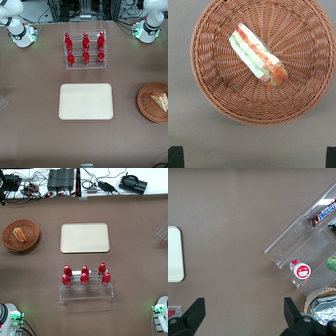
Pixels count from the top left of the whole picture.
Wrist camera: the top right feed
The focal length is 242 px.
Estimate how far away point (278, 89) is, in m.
0.536
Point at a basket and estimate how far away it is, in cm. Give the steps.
Position in the image: (210, 70)
Opposite edges: (209, 100), (318, 4)
Size in the image = sqrt((318 - 209)**2 + (100 - 4)**2) = 145 px
Physical size ~ 29.1 cm
Depth = focal length * physical size / size in the image = 242 * 29.1 / 145 = 48.6 cm
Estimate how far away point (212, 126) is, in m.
0.568
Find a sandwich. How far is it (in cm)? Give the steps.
Position in the image: (257, 56)
Opposite edges: (247, 65), (266, 47)
Size in the image = sqrt((266 - 247)**2 + (65 - 47)**2) = 26 px
Physical size ~ 4.7 cm
Depth = focal length * physical size / size in the image = 242 * 4.7 / 26 = 43.7 cm
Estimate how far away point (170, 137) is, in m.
0.574
